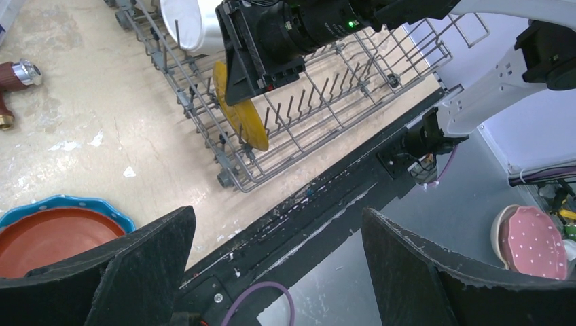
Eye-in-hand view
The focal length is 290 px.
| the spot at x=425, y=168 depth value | 67cm |
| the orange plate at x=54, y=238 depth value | 40cm |
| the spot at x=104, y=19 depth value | 51cm |
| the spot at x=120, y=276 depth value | 8cm |
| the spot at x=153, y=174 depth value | 48cm |
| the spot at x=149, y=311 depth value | 10cm |
